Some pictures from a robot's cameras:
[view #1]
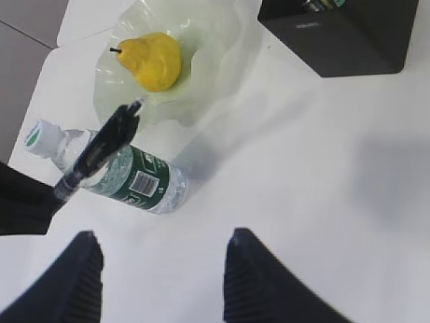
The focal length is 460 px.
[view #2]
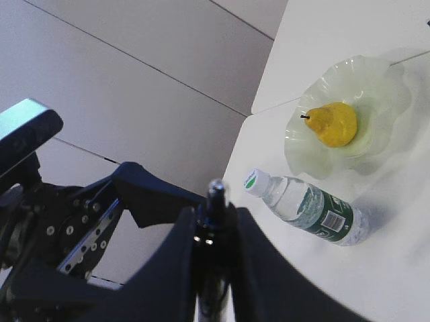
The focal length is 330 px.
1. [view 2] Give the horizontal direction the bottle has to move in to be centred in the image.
left
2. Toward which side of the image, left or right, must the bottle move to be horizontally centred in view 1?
right
